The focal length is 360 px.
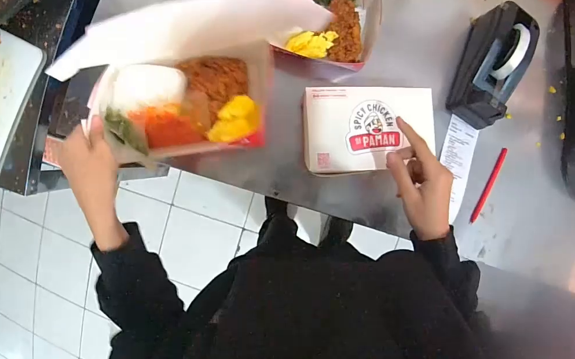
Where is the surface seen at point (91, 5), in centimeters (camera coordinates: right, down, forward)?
(-33.9, -31.7, 50.8)

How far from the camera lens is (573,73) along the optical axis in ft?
1.664

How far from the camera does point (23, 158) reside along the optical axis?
511mm

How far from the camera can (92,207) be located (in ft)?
1.037

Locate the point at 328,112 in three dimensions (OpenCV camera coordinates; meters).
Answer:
(0.052, -0.086, 0.449)

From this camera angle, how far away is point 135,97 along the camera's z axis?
0.373 metres

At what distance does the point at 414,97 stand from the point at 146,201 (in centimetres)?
119.8

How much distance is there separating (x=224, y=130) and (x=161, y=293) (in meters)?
0.191

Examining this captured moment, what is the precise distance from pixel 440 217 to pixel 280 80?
0.996 ft

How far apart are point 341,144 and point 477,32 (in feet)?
0.993

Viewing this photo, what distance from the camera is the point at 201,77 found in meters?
0.384

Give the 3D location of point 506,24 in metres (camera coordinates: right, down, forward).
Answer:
(0.328, -0.235, 0.423)

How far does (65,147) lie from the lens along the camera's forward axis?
12.63 inches

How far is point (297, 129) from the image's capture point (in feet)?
1.769

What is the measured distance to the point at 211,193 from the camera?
1374mm

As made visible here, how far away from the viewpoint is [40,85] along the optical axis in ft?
1.678

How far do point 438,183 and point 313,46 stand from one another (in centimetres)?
26.0
